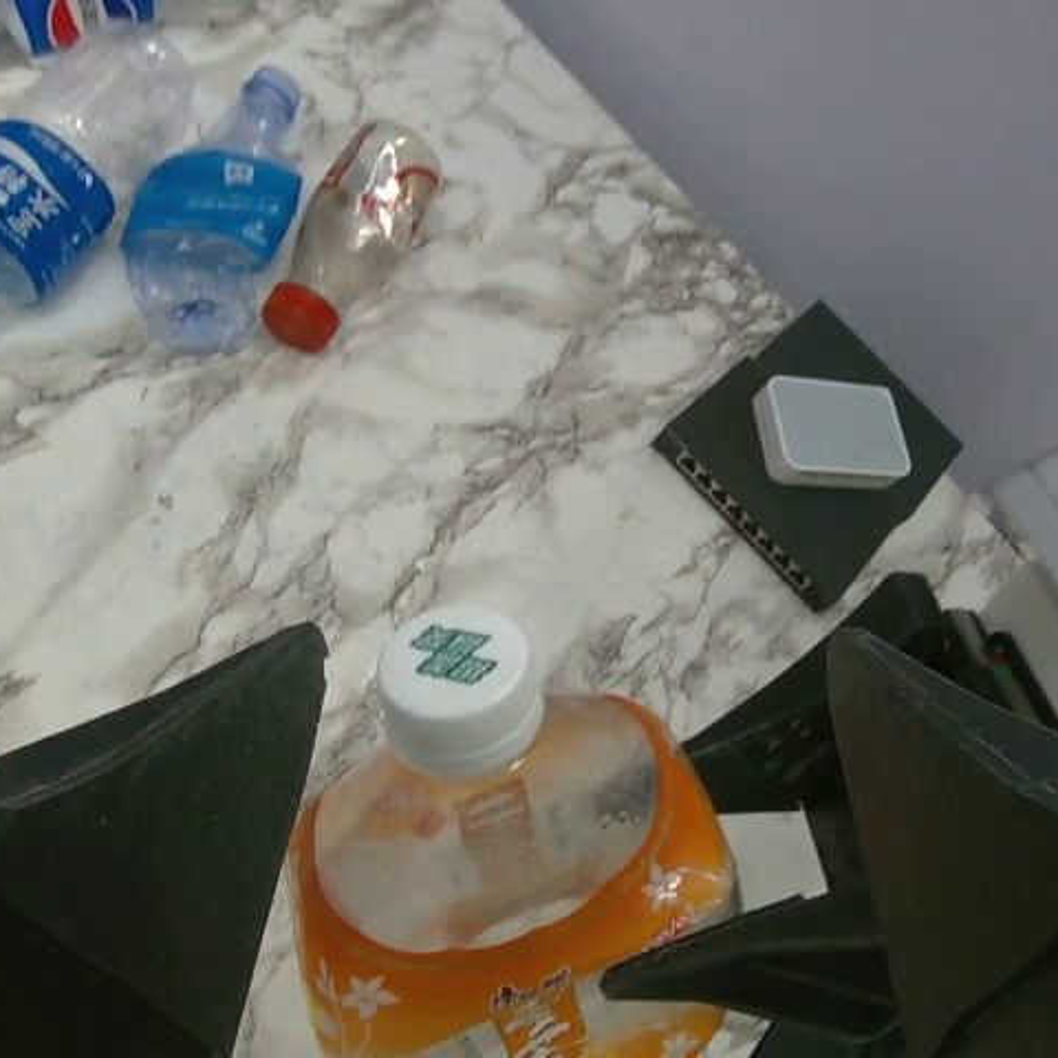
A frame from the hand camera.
Suppose the orange bottle at [525, 838] is centered in the frame; which way should the camera turn to center the blue-capped bottle at [217, 208] instead, left or right?
A) right B) left
Answer: B
Suppose wrapping paper unrolled sideways across the frame reached the blue-capped bottle at [217, 208] first and the orange bottle at [525, 838] second. Which edge, right or left, did it start at?
A) left B) right
Answer: A
